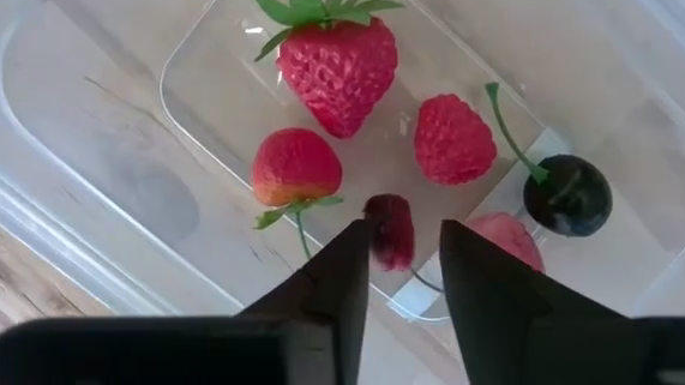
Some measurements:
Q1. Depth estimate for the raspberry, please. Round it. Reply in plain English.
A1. It's about 4 in away.

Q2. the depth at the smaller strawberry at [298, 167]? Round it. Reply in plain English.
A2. 4 in or so.

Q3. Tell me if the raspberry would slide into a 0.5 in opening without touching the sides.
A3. nope

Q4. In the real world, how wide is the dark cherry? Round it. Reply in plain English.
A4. Approximately 1 in.

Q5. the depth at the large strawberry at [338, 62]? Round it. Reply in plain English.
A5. Somewhere near 4 in.

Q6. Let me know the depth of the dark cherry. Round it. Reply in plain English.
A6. It's roughly 5 in from the lens.

